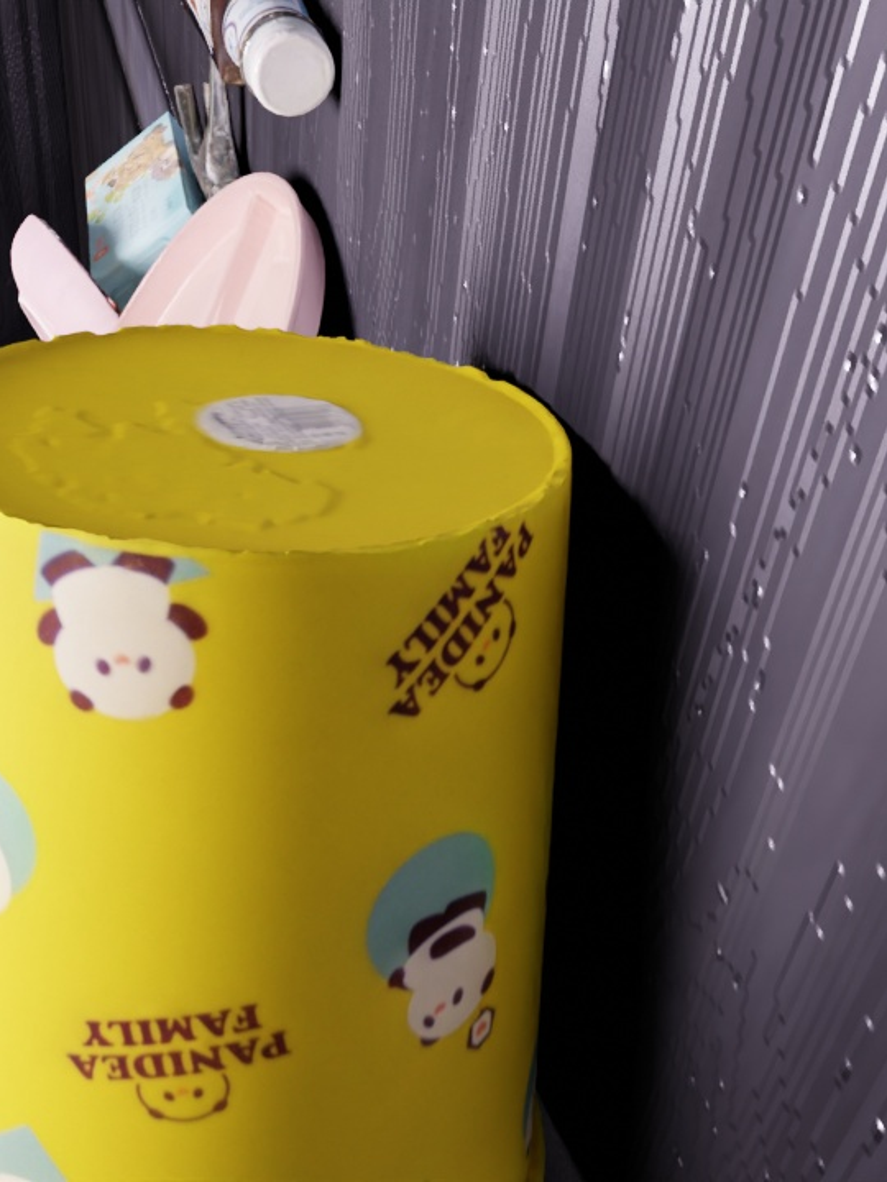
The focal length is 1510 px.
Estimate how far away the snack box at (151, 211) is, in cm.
95.5
